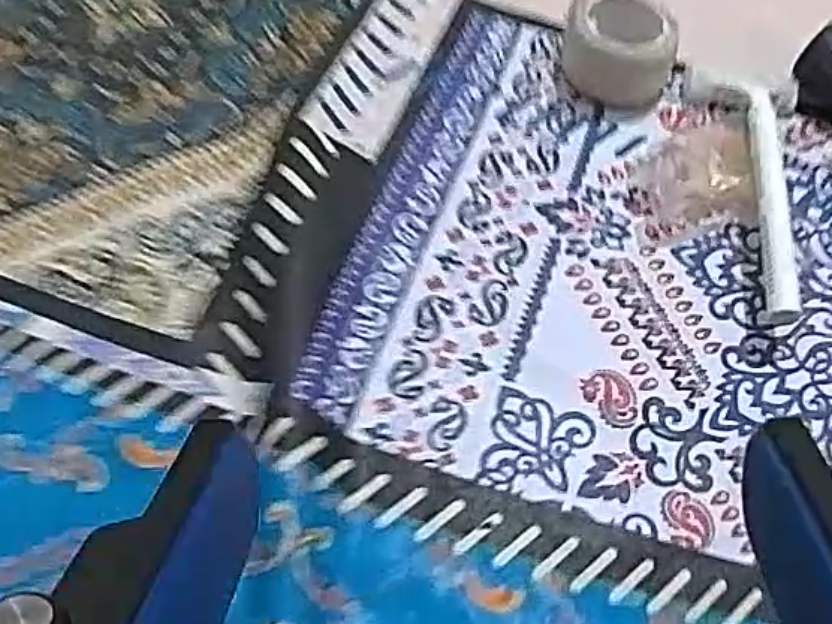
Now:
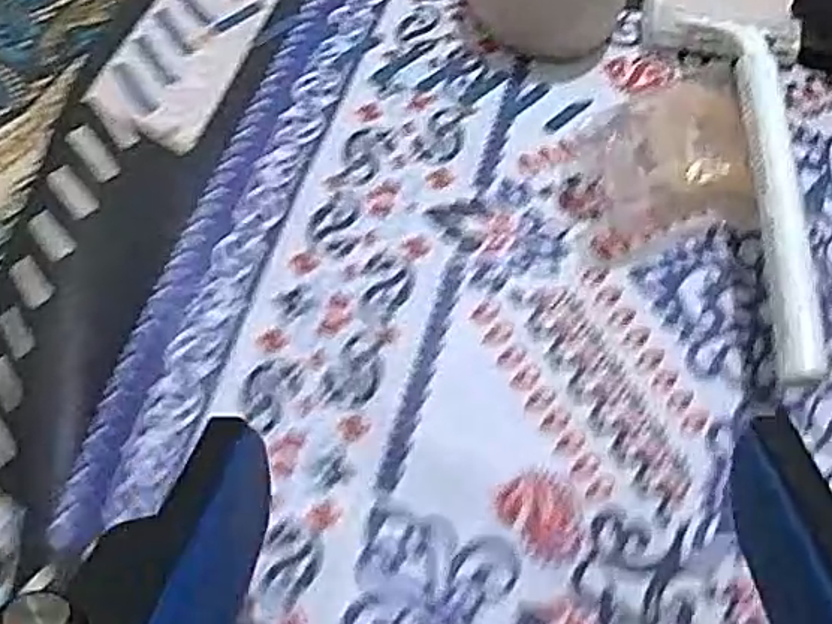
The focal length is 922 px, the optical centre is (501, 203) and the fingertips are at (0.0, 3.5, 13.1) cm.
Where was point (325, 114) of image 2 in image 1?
[465, 139]
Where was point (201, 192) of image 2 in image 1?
[382, 188]
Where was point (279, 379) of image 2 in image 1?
[439, 307]
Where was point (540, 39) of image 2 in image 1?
[613, 93]
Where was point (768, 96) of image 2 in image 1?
[768, 136]
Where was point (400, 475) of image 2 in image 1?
[518, 370]
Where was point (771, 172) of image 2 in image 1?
[768, 188]
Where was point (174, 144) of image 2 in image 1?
[363, 155]
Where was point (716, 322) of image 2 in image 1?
[729, 284]
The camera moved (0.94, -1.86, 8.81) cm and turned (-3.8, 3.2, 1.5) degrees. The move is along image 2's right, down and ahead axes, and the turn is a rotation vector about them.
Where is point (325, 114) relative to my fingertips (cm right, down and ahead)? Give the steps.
In image 1: (465, 139)
Lens distortion: small
Without the rotation = (465, 139) rotated by (3.8, -3.2, -1.5) degrees = (410, 78)
Disparity in x = 410 - 325 = 85 px
Pixels from centre = 410 - 501 = -91 px
Depth = (focal length * move right - pixels from centre * move ahead) / disparity = (922 * 0.94 - (-91) * 8.81) / 85 = (866.68 - (-801.71)) / 85 = 1668.39 / 85 = 19.6 cm
Right of the camera = (x - centre x) * depth / focal length = (325 - 501) * 19.6 / 922 = -3.7 cm
Down from the camera = (y - centre y) * depth / focal length = (114 - 203) * 19.6 / 922 = -1.9 cm
Offset = (right, down, depth) - fingertips = (-3.7, -1.9, 19.6) - (0.0, 3.5, 13.1) = (-3.7, -5.4, 6.5) cm
Would the fingertips close on that exact spot? no
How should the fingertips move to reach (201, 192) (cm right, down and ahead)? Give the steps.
In image 1: (382, 188)
Lens distortion: too large to triangulate
Estimated depth: about 17.2 cm
Right of the camera: about -5.8 cm
Down from the camera: about -0.2 cm
Offset = (right, down, depth) - fingertips = (-5.8, -0.2, 17.2) - (0.0, 3.5, 13.1) = (-5.8, -3.7, 4.1) cm
Would the fingertips close on that exact spot? no
